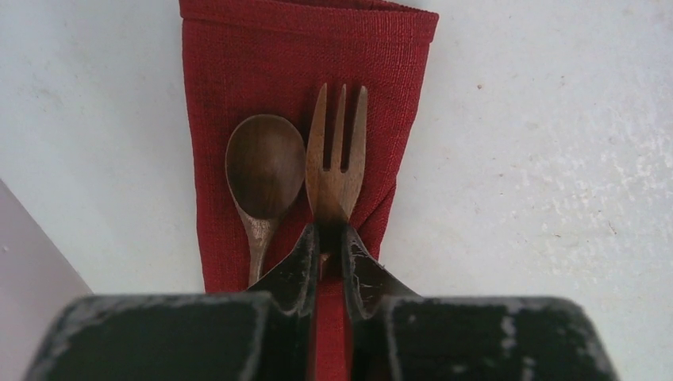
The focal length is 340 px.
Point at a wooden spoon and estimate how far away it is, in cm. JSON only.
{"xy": [263, 163], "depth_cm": 14.5}
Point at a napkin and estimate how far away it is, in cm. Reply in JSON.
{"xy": [214, 79], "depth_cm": 14.3}
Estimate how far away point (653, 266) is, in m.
0.14
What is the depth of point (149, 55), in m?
0.16
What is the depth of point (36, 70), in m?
0.18
